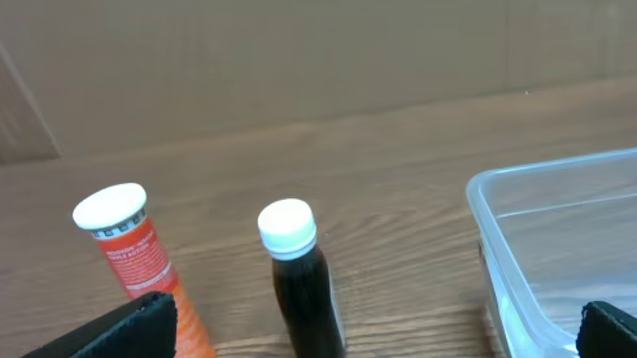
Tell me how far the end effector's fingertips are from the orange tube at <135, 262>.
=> 0.177 m.
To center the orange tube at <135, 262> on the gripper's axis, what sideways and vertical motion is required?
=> Left: 0.126 m; down: 0.069 m.
